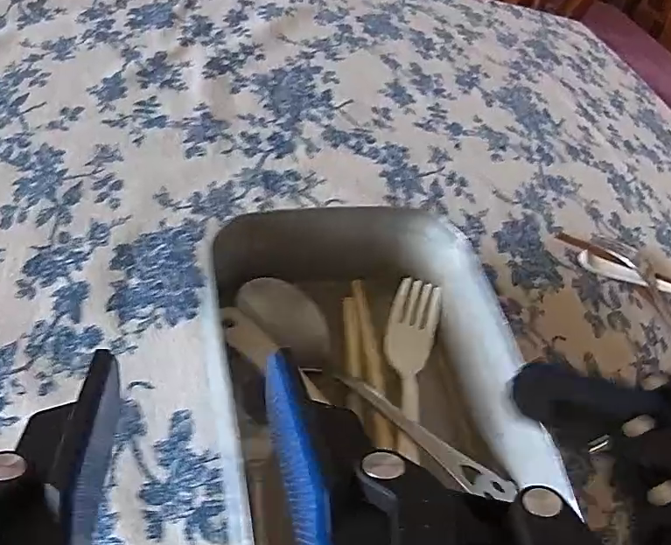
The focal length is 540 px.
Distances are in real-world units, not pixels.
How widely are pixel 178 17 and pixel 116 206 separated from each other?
0.259 metres

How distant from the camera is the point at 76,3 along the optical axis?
0.432 meters

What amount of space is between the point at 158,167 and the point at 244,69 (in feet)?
0.465

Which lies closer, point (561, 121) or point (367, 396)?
point (367, 396)

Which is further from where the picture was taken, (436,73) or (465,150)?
(436,73)

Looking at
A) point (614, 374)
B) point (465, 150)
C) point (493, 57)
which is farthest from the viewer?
point (493, 57)

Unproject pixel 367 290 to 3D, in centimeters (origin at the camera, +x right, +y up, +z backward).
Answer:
(1.7, -1.0, -28.2)

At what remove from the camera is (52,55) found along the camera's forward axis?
0.367 meters

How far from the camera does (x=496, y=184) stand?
0.382 m

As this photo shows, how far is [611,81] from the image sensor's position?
0.605m

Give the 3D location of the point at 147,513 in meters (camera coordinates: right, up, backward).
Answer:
(-0.069, -0.097, -0.188)

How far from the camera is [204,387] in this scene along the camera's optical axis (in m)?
0.230

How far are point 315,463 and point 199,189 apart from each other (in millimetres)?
244

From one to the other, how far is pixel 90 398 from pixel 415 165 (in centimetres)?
31.2

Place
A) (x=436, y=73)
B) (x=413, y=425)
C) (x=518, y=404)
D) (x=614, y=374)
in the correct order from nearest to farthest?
(x=518, y=404), (x=413, y=425), (x=614, y=374), (x=436, y=73)

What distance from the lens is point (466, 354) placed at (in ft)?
0.833

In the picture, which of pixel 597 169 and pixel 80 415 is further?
pixel 597 169

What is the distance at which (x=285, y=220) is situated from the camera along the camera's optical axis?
23.9 cm

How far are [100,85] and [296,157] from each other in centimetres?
15.9

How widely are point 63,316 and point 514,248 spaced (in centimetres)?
27.3

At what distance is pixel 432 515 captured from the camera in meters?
0.078

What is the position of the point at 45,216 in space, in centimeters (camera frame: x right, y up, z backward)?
(-15.9, 3.0, -26.5)

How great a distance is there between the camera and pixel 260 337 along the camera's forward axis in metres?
0.232
